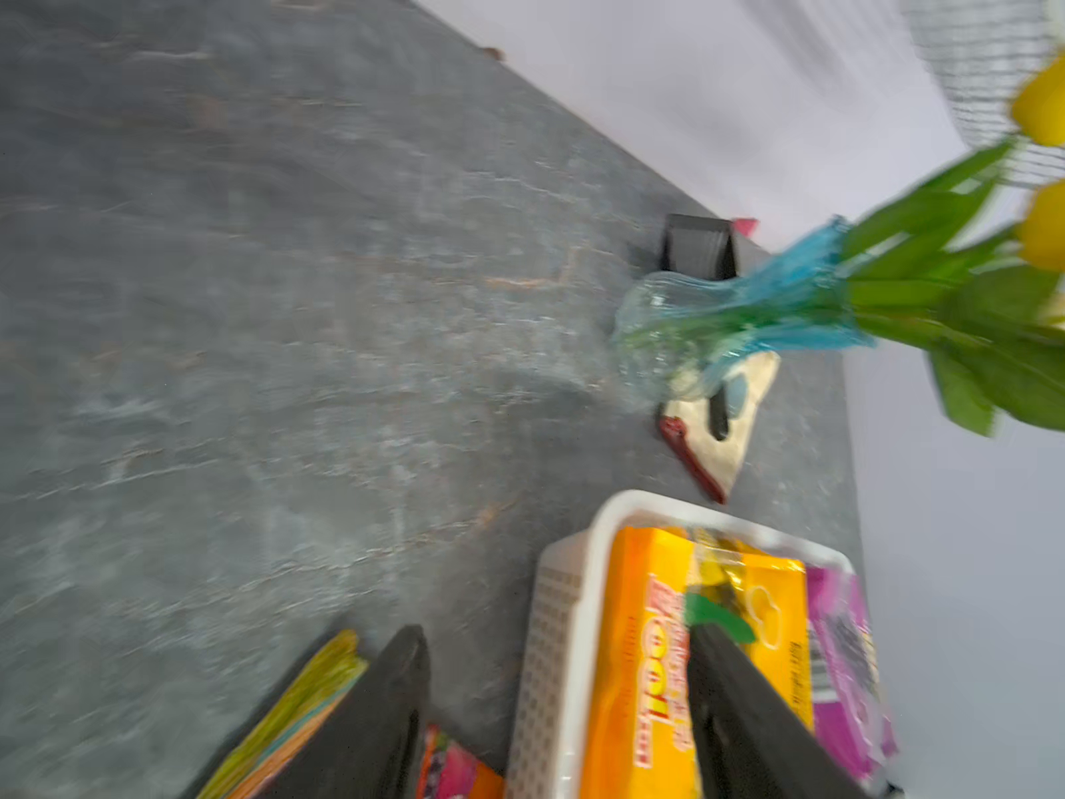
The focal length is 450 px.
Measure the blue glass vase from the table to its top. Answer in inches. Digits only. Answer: 7.4
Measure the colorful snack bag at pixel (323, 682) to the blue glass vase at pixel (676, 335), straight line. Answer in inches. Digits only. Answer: 12.6
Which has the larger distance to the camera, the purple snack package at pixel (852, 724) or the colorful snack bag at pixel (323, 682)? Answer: purple snack package
